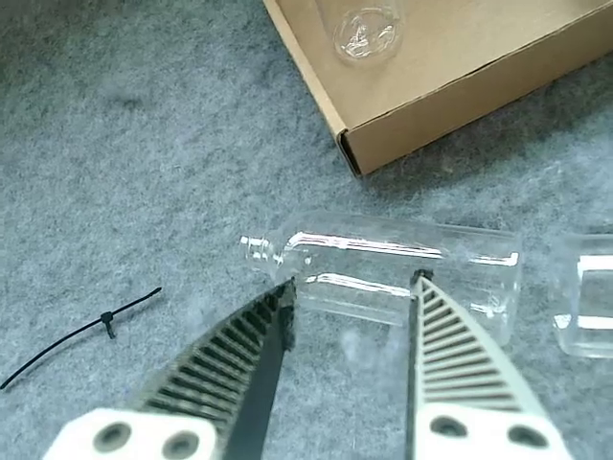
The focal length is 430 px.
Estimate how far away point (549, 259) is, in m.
0.17
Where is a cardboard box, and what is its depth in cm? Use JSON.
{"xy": [471, 55], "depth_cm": 21.1}
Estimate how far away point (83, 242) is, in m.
0.25
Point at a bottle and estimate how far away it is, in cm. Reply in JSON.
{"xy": [351, 264], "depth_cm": 19.2}
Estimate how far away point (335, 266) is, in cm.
19.3
